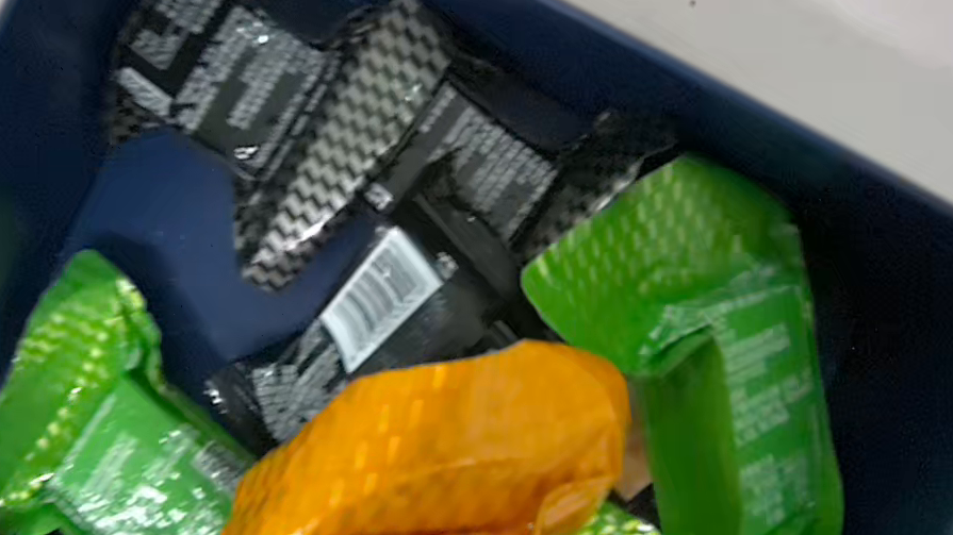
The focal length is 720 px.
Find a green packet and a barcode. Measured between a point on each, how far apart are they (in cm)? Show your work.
Green packet: pixel (674, 284), depth ~ 13.6 cm
Barcode: pixel (383, 293), depth ~ 15.2 cm
Gap in the image plane ~ 5.6 cm
Depth gap = 15.2 - 13.6 = 1.6 cm
Total distance = sqrt(gap in the image plane**2 + depth gap**2) = sqrt(5.6**2 + 1.6**2) = 5.8 cm
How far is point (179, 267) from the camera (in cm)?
18.4
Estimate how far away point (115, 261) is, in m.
0.186
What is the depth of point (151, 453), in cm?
16.3
